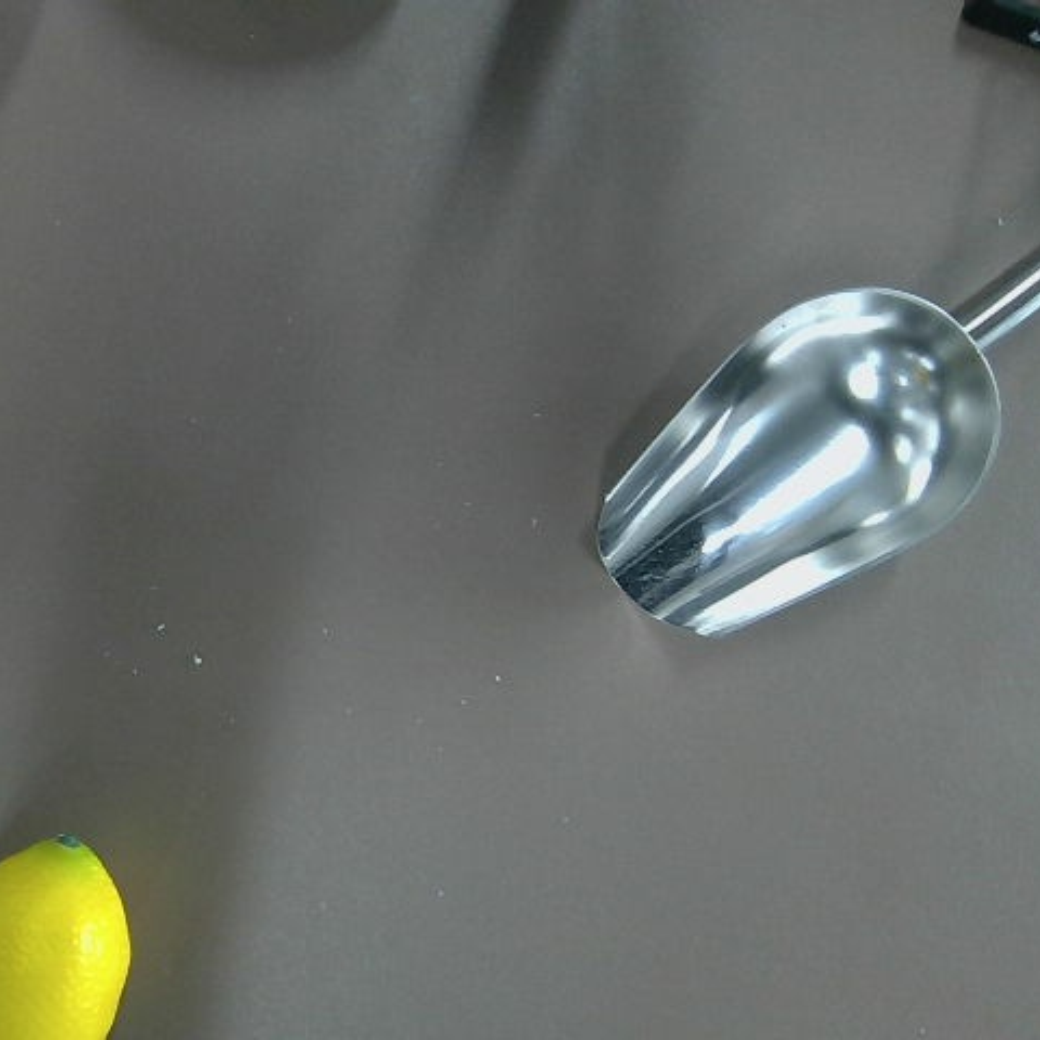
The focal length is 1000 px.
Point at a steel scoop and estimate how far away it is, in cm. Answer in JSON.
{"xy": [839, 438], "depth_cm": 37.6}
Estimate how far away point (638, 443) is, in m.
0.397
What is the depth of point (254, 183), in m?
0.398
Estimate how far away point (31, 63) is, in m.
0.398
